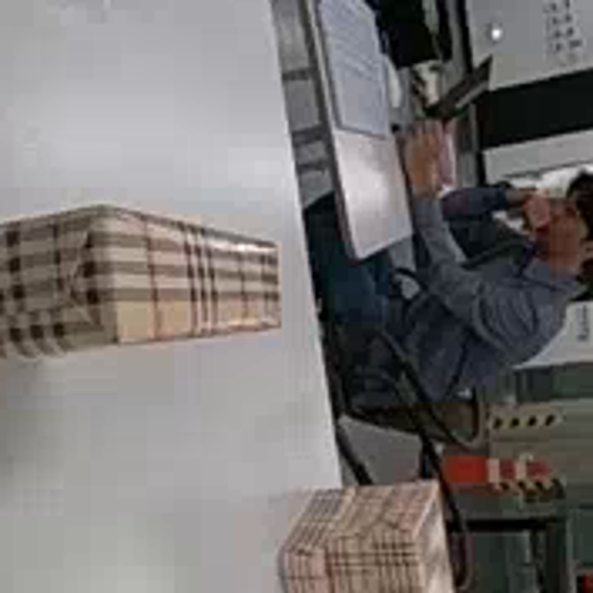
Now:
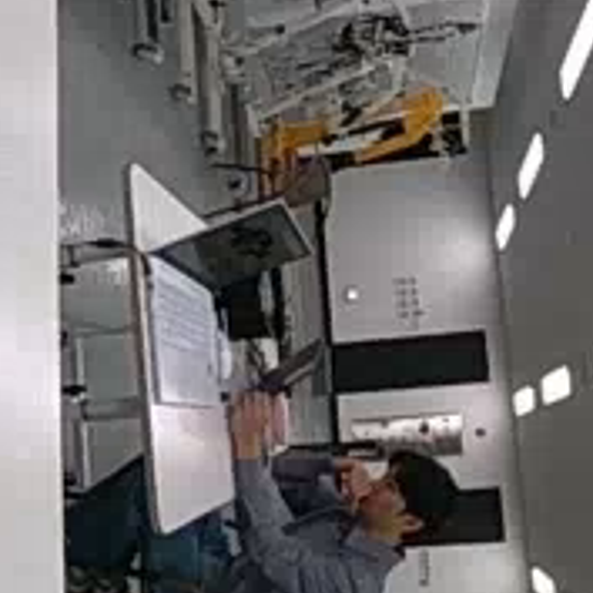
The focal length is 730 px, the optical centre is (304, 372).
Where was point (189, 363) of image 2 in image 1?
[361, 87]
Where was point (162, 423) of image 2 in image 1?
[344, 149]
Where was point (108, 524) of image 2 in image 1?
hidden
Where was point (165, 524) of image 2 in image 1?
[358, 250]
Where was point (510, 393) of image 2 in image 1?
out of view
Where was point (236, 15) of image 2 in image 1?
out of view
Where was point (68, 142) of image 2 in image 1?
out of view
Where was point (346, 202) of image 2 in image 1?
out of view
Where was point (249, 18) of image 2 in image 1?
out of view
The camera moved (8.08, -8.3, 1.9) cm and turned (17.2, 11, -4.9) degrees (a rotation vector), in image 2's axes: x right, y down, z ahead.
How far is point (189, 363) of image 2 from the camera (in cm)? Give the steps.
Same point in image 1: (361, 87)
Lens distortion: small
With the camera's turn undone = (361, 87) rotated by (-17.2, -11, 4.9) degrees = (234, 319)
Parallax in x = 234 − 189 = 45 px
Pixels from centre = 234 − 304 = -70 px
Depth = (focal length × move right − pixels from centre × move ahead) ÷ parallax = (730 × 8.08 − (-70) × 1.9) ÷ 45 = (5898.4 − (-133)) ÷ 45 = 6031.4 ÷ 45 = 134.0 cm
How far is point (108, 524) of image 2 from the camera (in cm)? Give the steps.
Same point in image 1: hidden, so can't triangulate
Depth ≈ 184.0 cm
